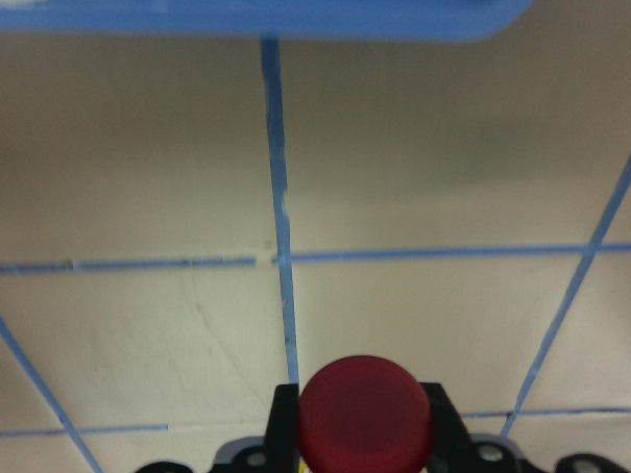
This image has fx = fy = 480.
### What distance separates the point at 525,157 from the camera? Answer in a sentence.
The distance from the camera to the point at 525,157 is 31.9 cm.

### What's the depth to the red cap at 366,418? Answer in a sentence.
The camera sees the red cap at 366,418 at a depth of 12.5 cm.

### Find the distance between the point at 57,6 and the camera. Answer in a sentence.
Seen from the camera, the point at 57,6 lies at a depth of 21.6 cm.

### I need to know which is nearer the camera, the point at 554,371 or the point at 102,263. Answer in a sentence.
Checking the point at 554,371 against the point at 102,263, the one with less depth is the point at 102,263.

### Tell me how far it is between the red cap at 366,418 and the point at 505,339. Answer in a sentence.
The 3D distance between the red cap at 366,418 and the point at 505,339 comes to 35.9 cm.

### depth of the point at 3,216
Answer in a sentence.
The point at 3,216 appears at a camera distance of 33.4 cm.

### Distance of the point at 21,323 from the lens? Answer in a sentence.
From where the picture was taken, the point at 21,323 is about 40.4 cm away.

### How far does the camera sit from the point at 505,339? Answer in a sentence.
By my estimate, the point at 505,339 is 44.2 cm from the camera.

